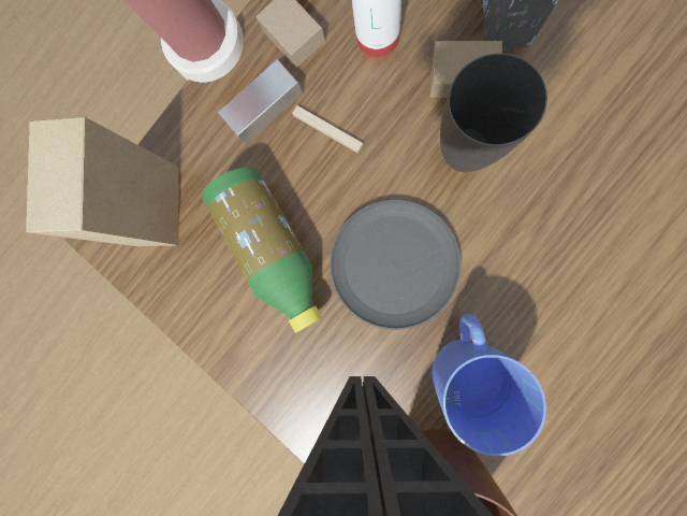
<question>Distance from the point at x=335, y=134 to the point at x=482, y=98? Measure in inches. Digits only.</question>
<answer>6</answer>
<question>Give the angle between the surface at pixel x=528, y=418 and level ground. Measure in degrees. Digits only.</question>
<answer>89</answer>
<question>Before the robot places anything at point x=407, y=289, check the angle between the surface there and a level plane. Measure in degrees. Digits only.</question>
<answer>0</answer>
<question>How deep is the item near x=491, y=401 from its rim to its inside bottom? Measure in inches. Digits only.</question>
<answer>3</answer>
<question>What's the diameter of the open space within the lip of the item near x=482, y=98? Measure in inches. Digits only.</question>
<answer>3</answer>
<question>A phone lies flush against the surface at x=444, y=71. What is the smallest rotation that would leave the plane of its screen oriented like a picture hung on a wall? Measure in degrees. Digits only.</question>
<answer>90</answer>
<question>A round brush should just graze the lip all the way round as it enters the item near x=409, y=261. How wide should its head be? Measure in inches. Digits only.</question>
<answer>5</answer>
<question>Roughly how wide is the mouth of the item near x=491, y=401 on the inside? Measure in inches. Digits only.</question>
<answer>3</answer>
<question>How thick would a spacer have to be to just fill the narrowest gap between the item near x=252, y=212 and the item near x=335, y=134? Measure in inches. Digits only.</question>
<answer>3</answer>
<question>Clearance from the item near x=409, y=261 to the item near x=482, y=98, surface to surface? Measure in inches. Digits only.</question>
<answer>2</answer>
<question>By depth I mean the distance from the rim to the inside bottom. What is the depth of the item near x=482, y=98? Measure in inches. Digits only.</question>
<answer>4</answer>
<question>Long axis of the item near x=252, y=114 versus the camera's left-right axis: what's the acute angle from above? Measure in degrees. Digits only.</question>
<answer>40</answer>
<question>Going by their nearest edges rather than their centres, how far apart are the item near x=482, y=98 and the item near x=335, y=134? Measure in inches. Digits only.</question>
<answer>3</answer>
